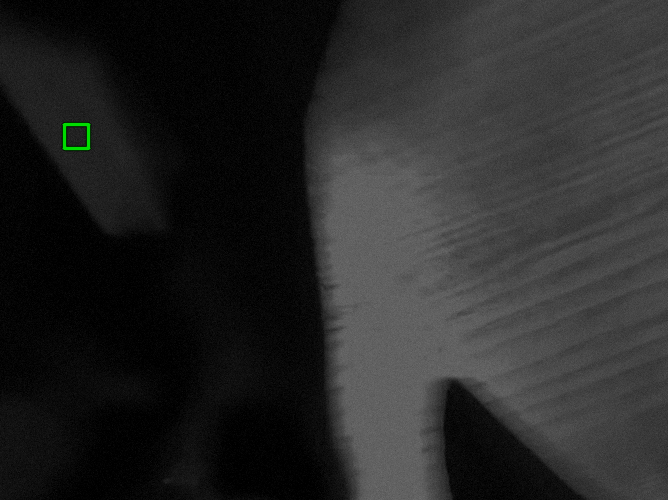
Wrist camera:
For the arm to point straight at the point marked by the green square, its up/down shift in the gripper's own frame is 3.2 cm up.
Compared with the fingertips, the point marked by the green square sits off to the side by 4.7 cm to the left.
